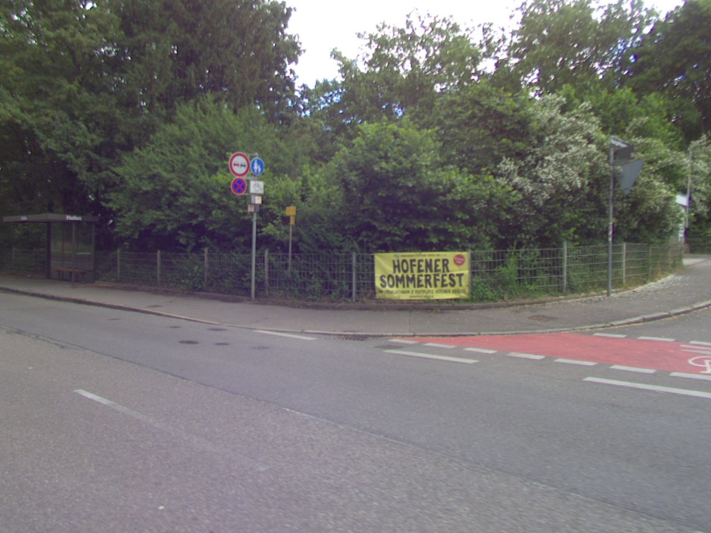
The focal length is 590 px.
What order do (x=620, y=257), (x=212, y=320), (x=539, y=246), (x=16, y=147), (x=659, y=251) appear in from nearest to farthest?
(x=212, y=320)
(x=539, y=246)
(x=620, y=257)
(x=659, y=251)
(x=16, y=147)

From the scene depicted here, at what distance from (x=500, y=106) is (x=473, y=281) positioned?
14.0ft

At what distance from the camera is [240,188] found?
1399cm

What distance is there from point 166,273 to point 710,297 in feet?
46.1

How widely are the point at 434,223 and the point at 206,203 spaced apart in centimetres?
724

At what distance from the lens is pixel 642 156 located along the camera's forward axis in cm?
1507

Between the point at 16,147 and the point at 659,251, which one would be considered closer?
the point at 659,251

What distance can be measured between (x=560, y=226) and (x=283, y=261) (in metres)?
6.52

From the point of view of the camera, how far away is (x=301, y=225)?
1465 centimetres

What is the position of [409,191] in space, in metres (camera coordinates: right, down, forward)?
(1.20, -1.65, 13.37)

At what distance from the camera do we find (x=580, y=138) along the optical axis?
13.4m

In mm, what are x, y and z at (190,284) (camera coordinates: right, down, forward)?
(-4690, 513, 16292)

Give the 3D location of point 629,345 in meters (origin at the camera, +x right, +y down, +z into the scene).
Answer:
(4.04, 1.13, 9.39)

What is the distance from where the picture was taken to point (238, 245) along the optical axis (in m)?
15.4

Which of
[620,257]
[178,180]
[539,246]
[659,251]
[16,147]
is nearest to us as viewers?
[539,246]

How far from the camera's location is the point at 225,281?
15.4 metres

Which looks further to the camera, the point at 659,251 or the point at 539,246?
the point at 659,251

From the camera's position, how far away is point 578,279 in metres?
14.2

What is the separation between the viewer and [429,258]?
12998 mm

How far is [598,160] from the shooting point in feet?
46.5

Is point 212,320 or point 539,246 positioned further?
point 539,246

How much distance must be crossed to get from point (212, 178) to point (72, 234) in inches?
362

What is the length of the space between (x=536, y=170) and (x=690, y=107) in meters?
28.6
